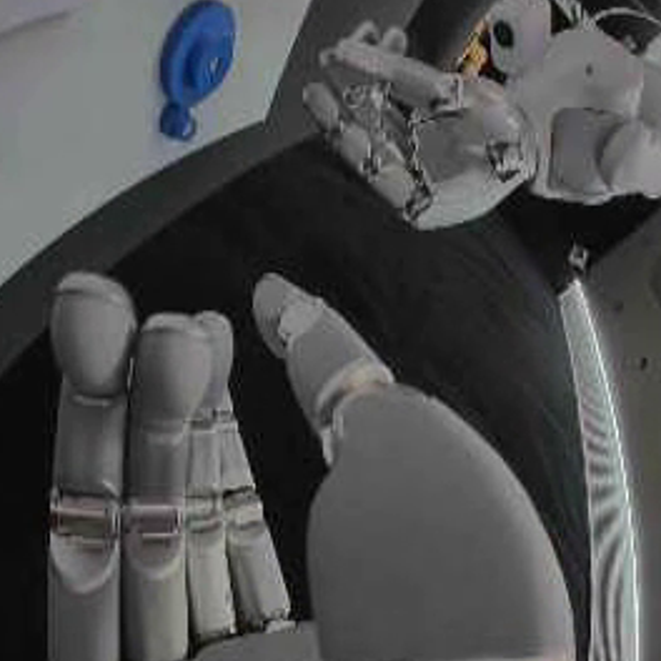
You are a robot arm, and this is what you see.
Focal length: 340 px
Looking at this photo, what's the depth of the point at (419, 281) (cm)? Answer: roughly 125 cm
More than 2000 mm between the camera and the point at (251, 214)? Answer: no
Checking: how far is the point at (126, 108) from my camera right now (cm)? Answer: roughly 17 cm
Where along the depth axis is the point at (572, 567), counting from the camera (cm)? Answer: roughly 104 cm
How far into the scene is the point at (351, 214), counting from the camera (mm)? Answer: roughly 1228 mm
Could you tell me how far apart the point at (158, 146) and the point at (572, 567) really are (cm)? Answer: roughly 161 cm
